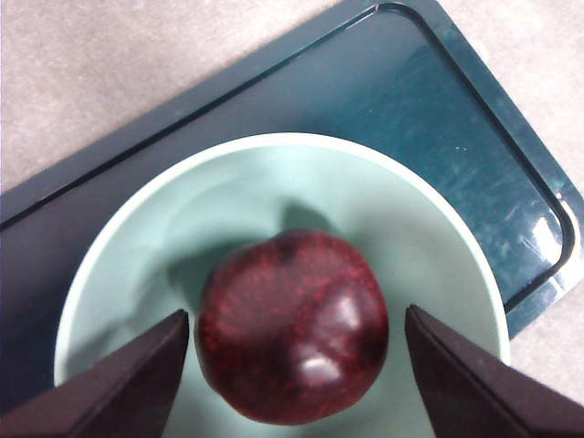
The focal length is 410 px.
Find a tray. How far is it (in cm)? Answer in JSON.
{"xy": [386, 77], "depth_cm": 19.2}
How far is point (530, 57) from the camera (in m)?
0.206
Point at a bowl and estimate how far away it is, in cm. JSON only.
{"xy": [246, 189], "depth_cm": 14.5}
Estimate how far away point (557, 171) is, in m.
0.191
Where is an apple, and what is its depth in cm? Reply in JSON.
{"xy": [293, 328], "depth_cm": 11.0}
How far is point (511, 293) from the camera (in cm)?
18.1
